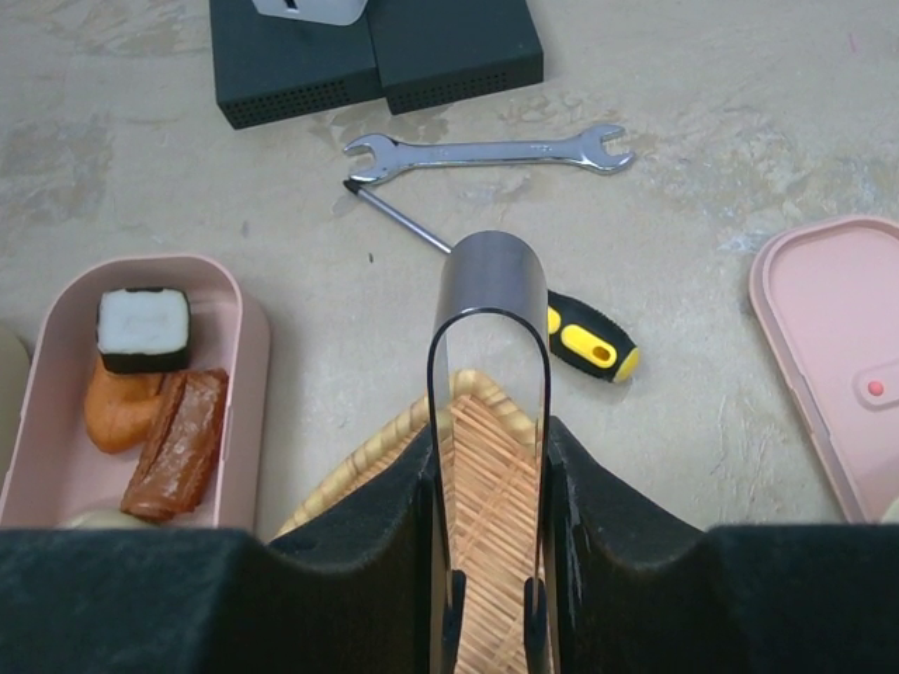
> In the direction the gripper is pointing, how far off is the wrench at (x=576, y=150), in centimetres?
Approximately 25.1 centimetres.
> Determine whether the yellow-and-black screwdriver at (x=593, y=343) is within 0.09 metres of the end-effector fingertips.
No.
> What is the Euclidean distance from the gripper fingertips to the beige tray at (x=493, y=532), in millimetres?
Approximately 144 millimetres.
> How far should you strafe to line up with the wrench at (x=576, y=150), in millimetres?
Right: 46 millimetres.
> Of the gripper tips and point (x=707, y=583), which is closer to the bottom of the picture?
Point (x=707, y=583).
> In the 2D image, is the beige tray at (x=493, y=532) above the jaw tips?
No.
